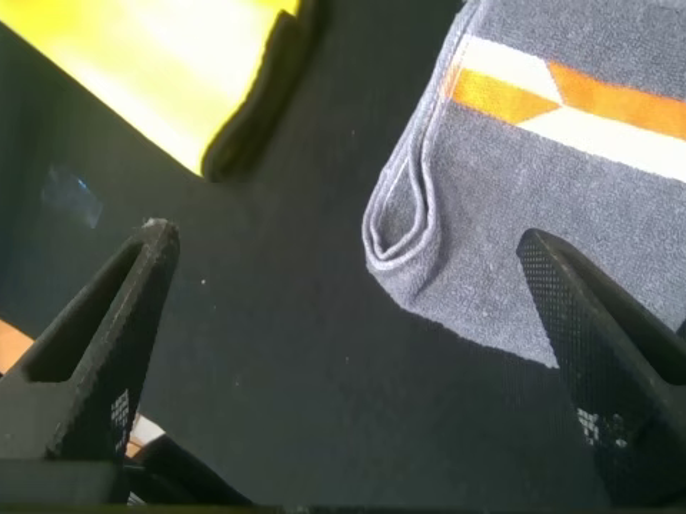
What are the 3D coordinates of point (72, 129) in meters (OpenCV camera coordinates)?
(-0.219, -0.103, 0.362)

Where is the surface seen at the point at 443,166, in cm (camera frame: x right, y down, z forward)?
(5.1, -4.6, 24.1)

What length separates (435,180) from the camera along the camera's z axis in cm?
24.0

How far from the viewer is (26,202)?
38.3cm

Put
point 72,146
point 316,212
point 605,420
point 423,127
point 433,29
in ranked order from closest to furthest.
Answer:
point 605,420, point 423,127, point 433,29, point 316,212, point 72,146

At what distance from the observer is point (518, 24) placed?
227mm

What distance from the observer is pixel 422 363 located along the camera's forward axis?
1.010ft

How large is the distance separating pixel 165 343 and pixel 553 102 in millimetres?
312

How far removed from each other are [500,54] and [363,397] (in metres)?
0.225

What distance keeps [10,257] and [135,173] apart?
0.157 meters

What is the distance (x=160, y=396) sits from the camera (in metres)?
0.370

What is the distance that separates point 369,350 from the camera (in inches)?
12.46

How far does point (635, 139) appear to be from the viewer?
22.1 centimetres

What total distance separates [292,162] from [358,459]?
21.4 cm

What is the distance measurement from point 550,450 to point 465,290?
0.449 feet

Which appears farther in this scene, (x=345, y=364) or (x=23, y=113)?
(x=23, y=113)

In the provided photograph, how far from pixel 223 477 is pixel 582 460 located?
0.842 feet

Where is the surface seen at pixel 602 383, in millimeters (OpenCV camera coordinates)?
(51, 25, 93)

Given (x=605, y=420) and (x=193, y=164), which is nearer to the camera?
(x=605, y=420)

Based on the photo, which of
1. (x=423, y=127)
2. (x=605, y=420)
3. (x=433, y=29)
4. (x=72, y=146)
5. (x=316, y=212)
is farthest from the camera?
(x=72, y=146)

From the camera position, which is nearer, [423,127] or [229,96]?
[423,127]

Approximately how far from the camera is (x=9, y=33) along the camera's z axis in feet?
1.213

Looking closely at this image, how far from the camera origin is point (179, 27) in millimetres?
319
